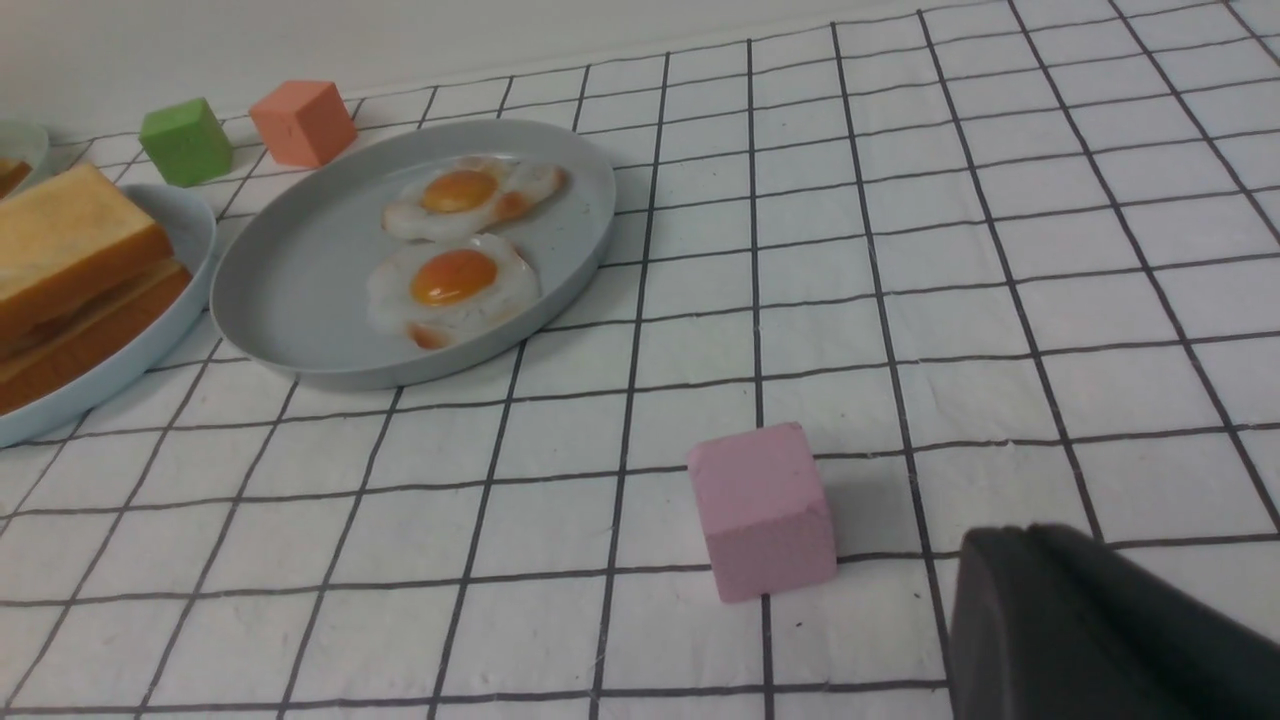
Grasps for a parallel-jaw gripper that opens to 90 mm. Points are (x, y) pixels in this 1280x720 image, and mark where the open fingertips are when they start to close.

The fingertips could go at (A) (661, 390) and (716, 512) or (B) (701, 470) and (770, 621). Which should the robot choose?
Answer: B

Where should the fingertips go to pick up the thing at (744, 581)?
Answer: [[671, 552], [858, 510]]

